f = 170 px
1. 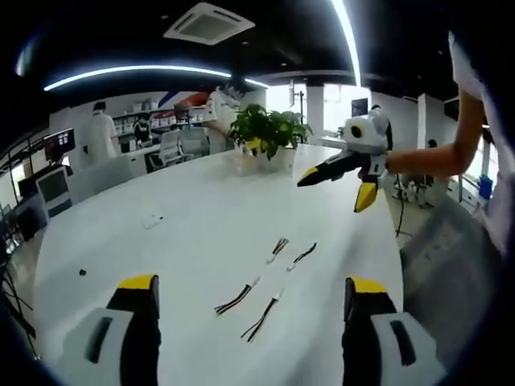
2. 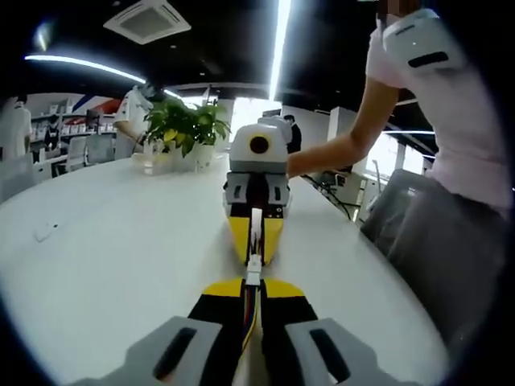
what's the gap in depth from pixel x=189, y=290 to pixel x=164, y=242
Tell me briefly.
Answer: 2.5 inches, approximately.
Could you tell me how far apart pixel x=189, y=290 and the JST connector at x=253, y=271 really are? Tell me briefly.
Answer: Somewhere around 2.9 inches.
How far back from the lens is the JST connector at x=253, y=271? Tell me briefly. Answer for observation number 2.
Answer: Its depth is about 4.9 inches.
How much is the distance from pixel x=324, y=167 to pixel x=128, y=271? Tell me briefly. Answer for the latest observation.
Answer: Best guess: 15.8 inches.
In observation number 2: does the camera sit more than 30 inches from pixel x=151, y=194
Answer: Nope
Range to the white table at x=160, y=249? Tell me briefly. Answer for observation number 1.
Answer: The white table at x=160, y=249 sits about 12.4 inches away.
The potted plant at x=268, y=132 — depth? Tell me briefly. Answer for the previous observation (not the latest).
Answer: The camera is 27.7 inches from the potted plant at x=268, y=132.
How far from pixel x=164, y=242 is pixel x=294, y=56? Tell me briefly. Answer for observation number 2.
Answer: ~152.3 inches
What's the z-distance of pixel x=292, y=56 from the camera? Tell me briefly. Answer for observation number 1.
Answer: About 125.7 inches.
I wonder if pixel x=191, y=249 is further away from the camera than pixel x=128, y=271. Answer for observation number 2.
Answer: Yep
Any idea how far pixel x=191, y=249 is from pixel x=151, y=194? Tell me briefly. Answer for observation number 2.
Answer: Estimated: 9.8 inches.
